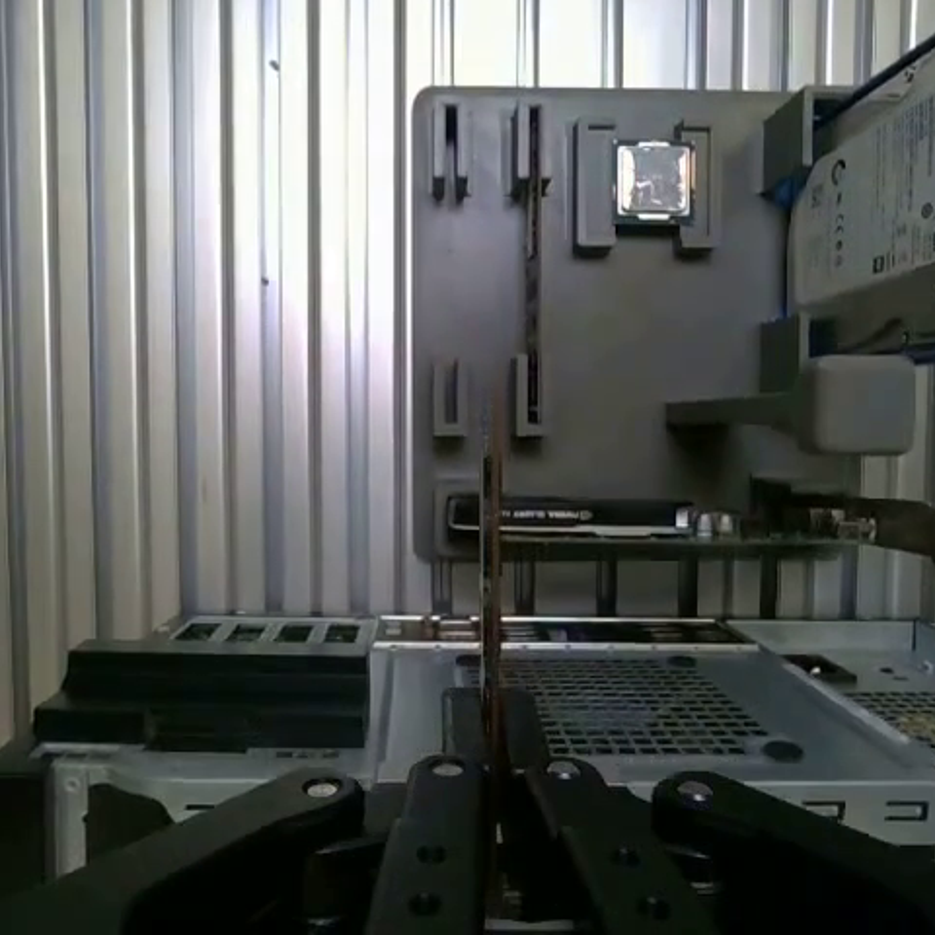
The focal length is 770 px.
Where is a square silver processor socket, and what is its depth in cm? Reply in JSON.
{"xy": [655, 193], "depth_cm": 33.8}
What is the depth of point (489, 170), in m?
0.35
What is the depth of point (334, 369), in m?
0.35
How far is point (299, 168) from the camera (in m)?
0.35
